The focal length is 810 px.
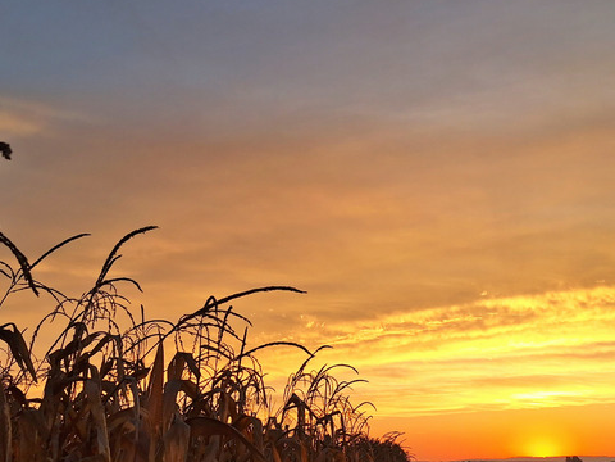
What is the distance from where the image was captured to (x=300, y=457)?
5834 millimetres

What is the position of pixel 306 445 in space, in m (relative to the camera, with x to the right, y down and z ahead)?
(0.00, 1.77, 6.72)

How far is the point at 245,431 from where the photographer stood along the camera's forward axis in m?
4.21

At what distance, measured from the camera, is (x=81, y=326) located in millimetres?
2982

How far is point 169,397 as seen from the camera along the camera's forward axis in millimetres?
2739

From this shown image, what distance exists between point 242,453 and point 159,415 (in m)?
2.20

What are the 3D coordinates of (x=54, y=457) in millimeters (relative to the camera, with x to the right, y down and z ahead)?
(-833, 748, 2732)

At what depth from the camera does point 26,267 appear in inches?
79.9

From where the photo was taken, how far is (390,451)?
23476mm

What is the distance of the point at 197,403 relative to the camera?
339 cm

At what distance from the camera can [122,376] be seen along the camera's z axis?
305cm

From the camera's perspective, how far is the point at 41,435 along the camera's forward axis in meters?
2.40

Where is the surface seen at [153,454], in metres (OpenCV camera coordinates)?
(-0.49, 0.71, 2.62)
